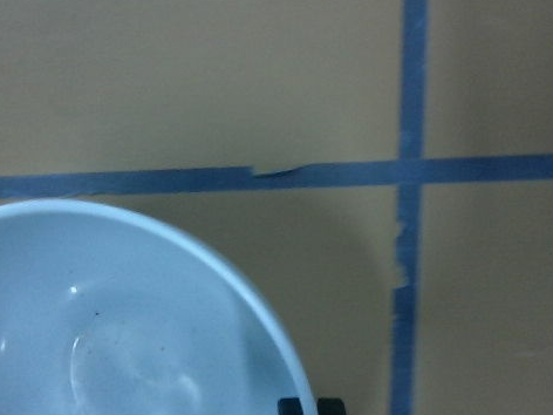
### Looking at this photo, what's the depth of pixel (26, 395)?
~0.188 m

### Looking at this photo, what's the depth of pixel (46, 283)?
~0.180 m

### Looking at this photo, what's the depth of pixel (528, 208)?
~0.218 m

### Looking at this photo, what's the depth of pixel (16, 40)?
~0.235 m

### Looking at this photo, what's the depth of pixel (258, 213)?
~0.227 m

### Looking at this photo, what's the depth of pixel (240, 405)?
~0.188 m

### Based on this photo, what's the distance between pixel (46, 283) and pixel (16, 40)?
~0.116 m

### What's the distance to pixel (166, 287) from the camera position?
~0.187 m

